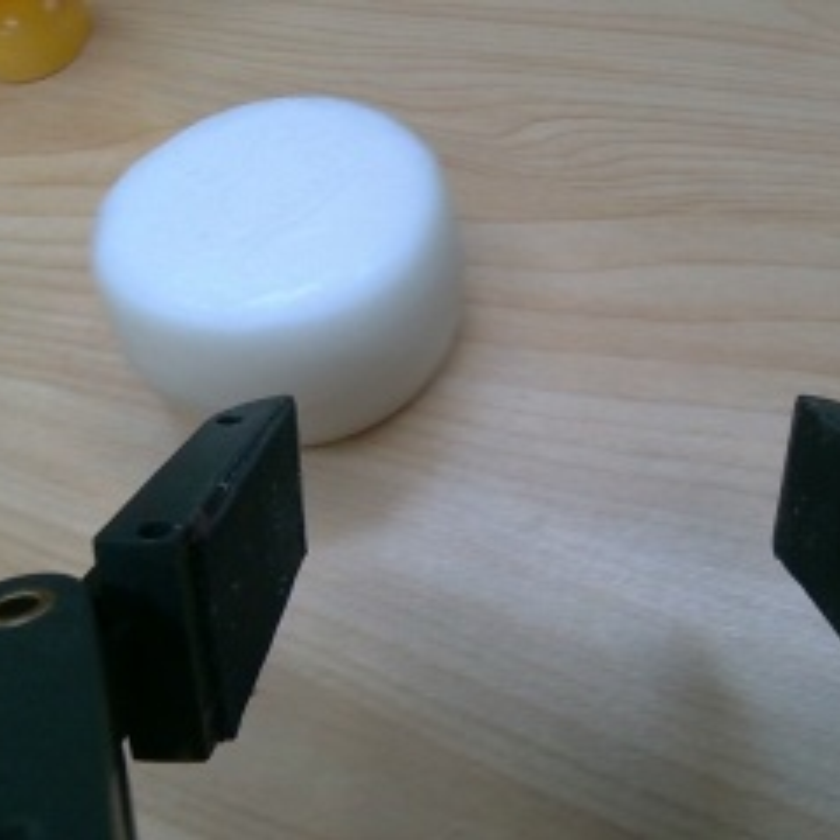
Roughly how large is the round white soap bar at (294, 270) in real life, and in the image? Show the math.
Actual span ≈ 5.8 cm
Endpoints: (121, 328), (450, 219)
Apparent span = sqrt((450 - 121)^2 + (328 - 219)^2) = 347 px
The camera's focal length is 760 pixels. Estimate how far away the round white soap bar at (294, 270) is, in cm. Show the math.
Distance from the camera = focal length * actual span / apparent span = 760 * 5.8 / 347 = 12.7 cm
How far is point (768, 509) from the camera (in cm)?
13.4
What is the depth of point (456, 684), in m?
0.119
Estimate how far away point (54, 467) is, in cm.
14.6
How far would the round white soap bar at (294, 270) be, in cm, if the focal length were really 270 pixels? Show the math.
Distance from the camera = focal length * actual span / apparent span = 270 * 5.8 / 347 = 4.5 cm
